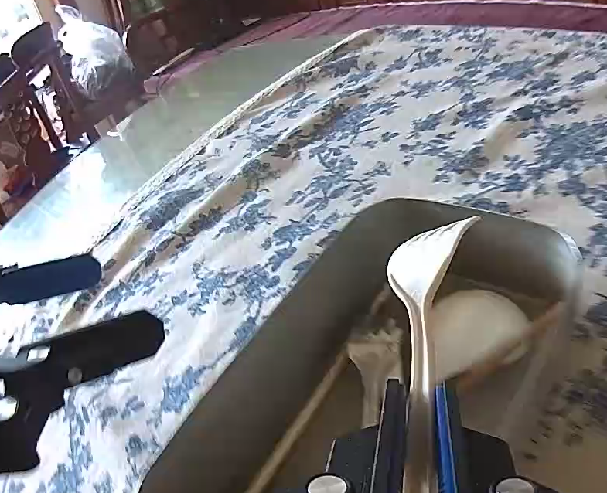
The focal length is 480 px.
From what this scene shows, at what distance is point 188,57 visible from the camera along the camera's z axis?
5.286 feet

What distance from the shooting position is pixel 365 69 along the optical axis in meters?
0.581

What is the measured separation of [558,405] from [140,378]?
0.857 feet

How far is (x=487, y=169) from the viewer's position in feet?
1.100

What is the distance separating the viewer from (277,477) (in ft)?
0.708

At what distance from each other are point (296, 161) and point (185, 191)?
12.7cm

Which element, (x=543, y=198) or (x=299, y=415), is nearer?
(x=299, y=415)

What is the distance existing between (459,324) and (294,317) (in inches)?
3.17

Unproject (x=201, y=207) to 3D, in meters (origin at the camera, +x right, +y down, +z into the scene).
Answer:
(-0.096, -0.037, 0.439)

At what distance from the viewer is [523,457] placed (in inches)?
6.89

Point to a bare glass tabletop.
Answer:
(175, 98)

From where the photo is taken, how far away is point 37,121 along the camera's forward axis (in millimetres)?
1111

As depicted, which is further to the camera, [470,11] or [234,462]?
[470,11]

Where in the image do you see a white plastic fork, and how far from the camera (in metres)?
[422,291], 0.137 metres

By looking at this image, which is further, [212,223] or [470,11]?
[470,11]

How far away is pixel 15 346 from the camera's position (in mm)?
413

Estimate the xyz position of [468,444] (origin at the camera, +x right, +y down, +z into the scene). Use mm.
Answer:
(33, 42, 89)

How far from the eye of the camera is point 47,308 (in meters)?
0.432

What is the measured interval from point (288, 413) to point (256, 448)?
25mm

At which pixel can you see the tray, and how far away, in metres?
(267,345), 0.223 metres
